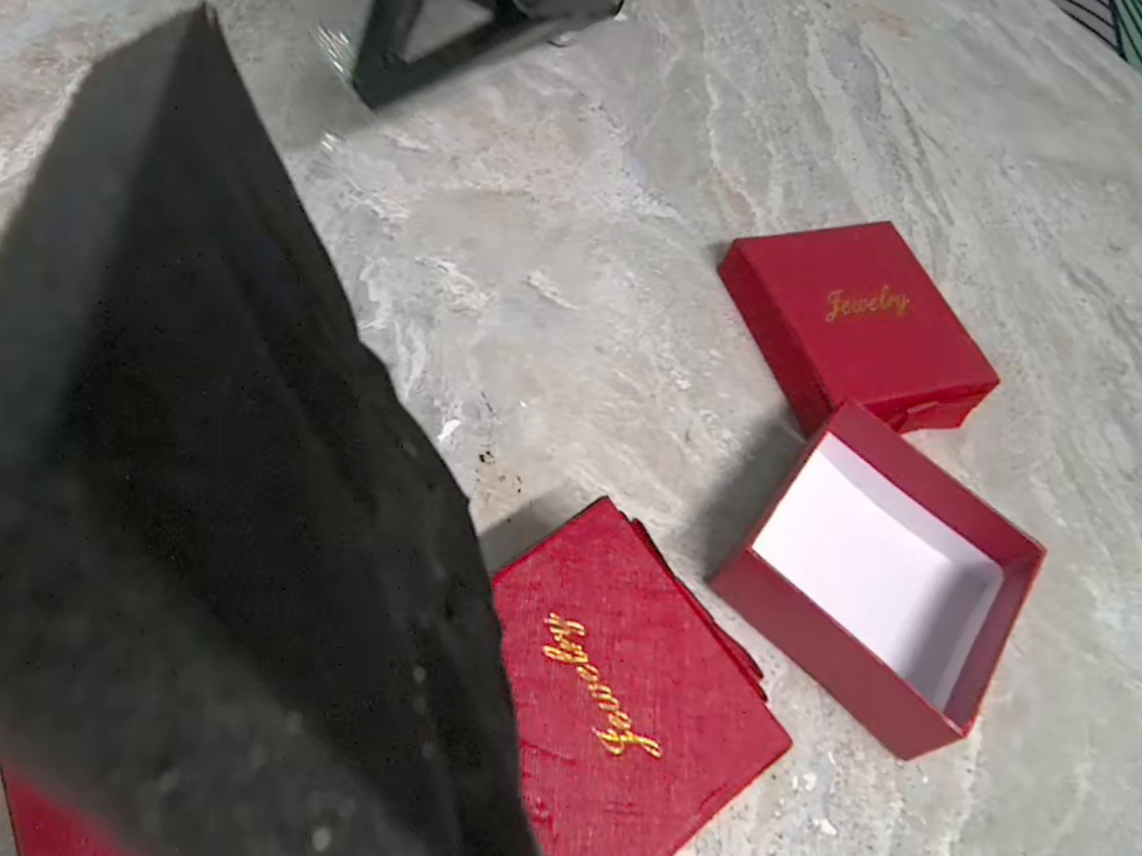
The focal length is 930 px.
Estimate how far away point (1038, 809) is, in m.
0.304
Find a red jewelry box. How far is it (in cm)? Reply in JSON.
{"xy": [852, 324], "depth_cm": 38.2}
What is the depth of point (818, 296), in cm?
39.0
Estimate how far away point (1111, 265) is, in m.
0.473
